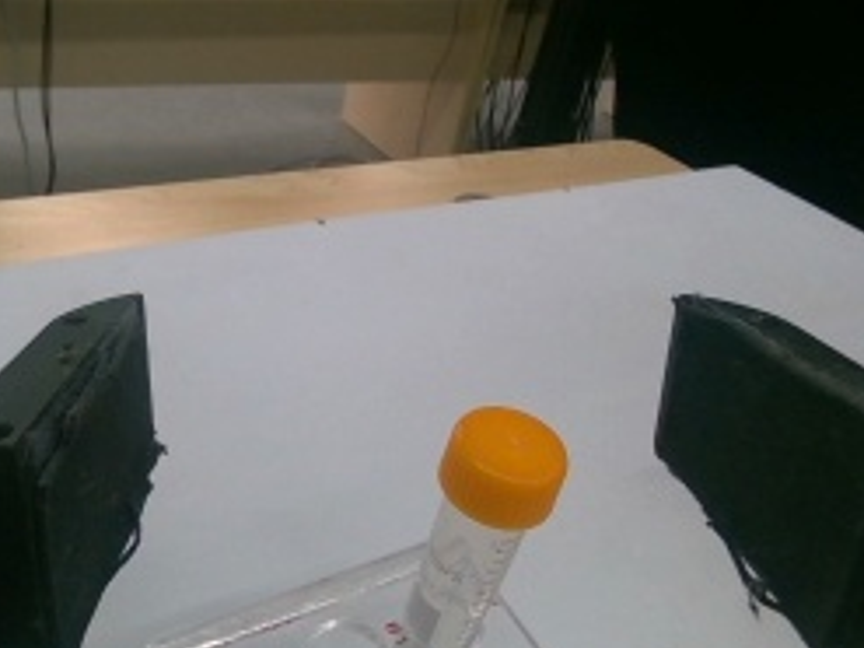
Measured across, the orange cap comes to 0.020 m.
